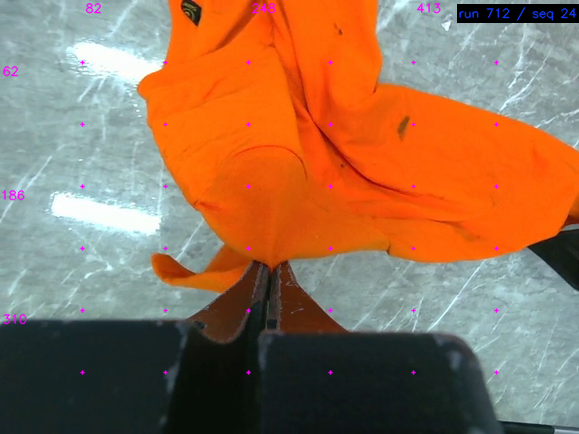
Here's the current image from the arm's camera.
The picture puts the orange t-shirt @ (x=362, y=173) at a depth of 31.8 centimetres.
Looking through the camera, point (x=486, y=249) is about 35.6 centimetres away.
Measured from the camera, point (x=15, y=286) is 29.6 centimetres away.
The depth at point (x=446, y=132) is 33.5 centimetres.
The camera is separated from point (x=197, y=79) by 27.4 centimetres.
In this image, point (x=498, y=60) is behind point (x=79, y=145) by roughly 6.7 centimetres.
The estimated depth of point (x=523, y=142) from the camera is 35.2 centimetres.
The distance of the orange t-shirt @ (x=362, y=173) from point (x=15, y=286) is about 31.3 centimetres.
